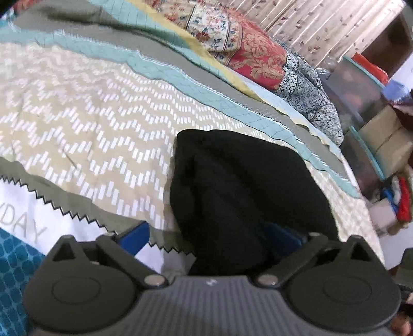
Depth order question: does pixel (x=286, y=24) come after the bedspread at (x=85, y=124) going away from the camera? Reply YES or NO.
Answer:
YES.
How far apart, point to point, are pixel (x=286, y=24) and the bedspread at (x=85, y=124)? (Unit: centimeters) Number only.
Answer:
134.1
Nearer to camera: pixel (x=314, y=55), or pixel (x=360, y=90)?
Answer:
pixel (x=360, y=90)
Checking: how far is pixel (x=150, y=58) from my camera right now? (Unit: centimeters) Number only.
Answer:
33.6
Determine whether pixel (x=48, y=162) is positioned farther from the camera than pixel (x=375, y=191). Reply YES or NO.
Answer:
NO.
